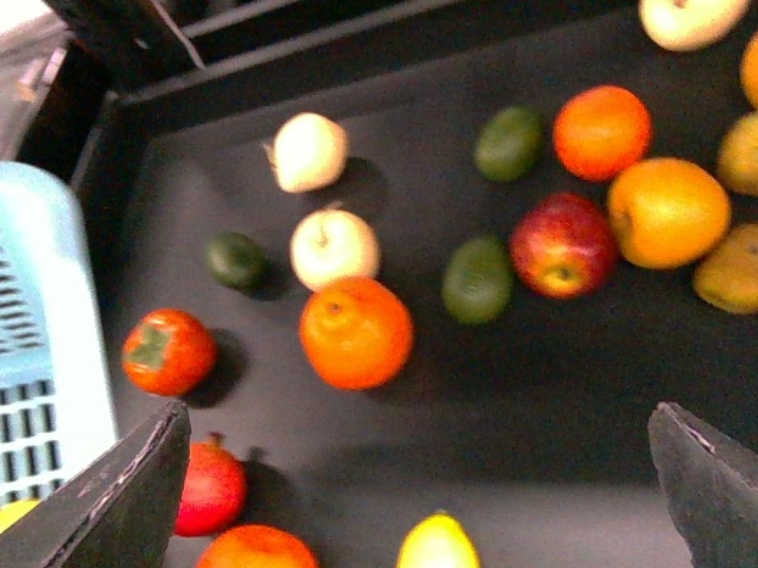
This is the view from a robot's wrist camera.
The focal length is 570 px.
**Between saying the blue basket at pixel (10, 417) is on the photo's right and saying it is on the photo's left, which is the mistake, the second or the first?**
The first

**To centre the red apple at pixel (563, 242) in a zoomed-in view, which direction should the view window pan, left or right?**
Right

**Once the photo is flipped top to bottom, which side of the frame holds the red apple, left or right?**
Right

